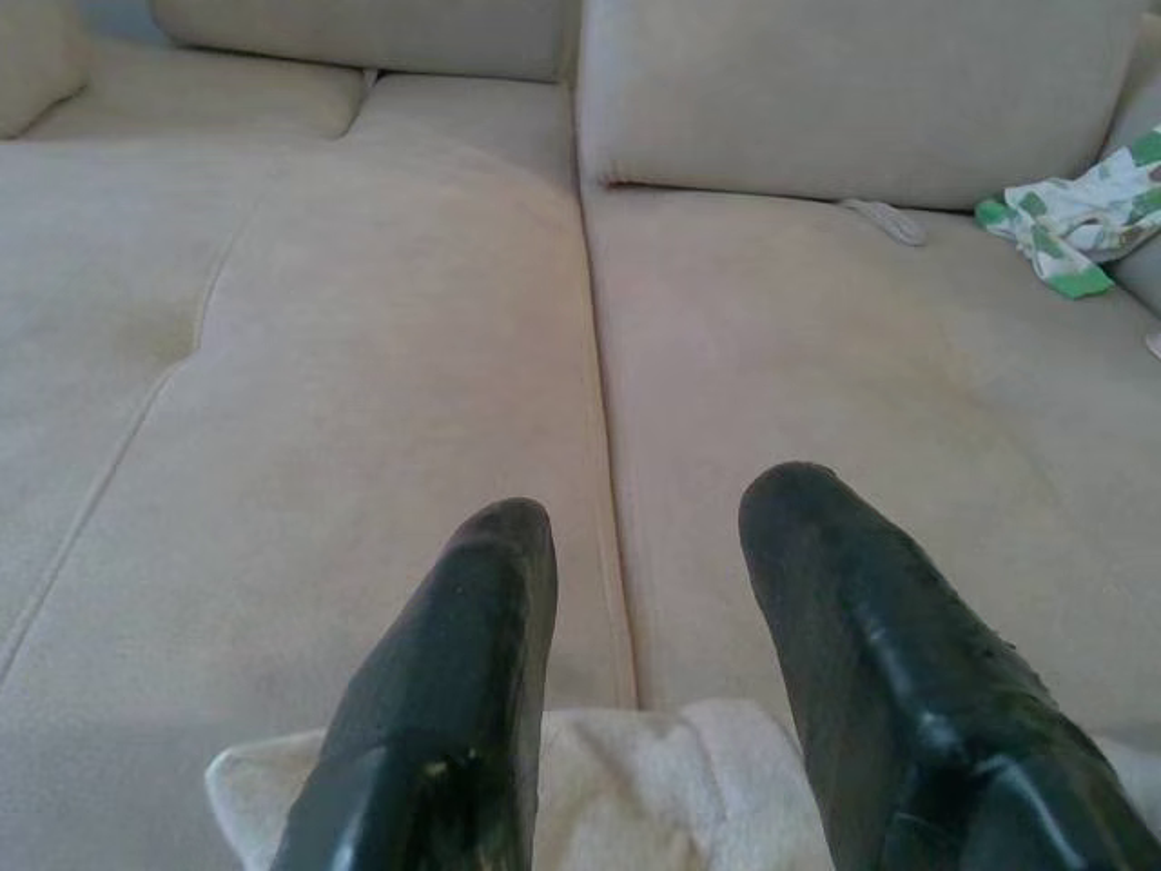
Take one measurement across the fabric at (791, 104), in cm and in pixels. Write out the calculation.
Real size ≈ 60.3 cm
Endpoints: (581, 104), (1112, 104)
Apparent size = 1112 − 581 = 531 px
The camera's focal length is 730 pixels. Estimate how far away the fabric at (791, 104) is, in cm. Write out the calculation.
Depth = focal length × real size ÷ apparent size = 730 × 60.3 ÷ 531 = 82.9 cm
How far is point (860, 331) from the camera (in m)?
0.617
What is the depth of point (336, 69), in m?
0.968
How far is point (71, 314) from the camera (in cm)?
49.2
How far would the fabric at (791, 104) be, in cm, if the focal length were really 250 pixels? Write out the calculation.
Depth = focal length × real size ÷ apparent size = 250 × 60.3 ÷ 531 = 28.4 cm
